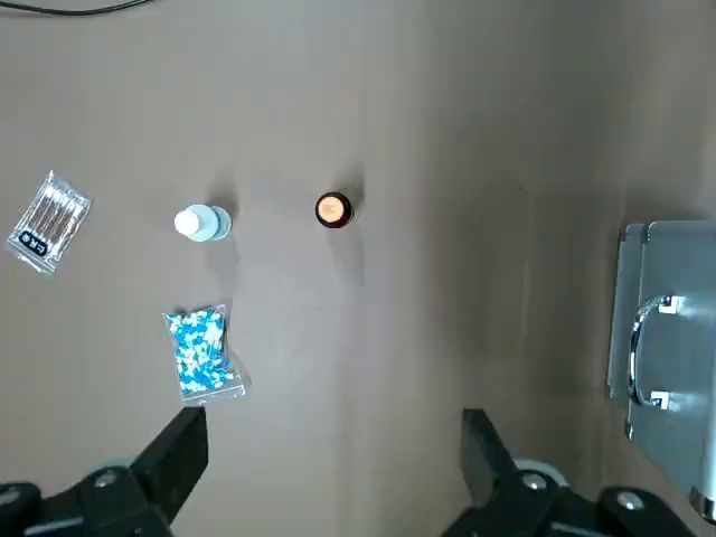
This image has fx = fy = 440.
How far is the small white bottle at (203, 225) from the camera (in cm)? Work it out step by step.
Physical size ≈ 4.4 cm
Edge pixels: (203, 205), (203, 241)
Apparent size = 241 - 205 = 36 px
Depth = focal length × physical size / apparent size = 440 × 4.4 / 36 = 53.8 cm
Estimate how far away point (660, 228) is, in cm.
47.8
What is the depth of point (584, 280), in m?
0.599
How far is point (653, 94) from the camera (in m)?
0.572
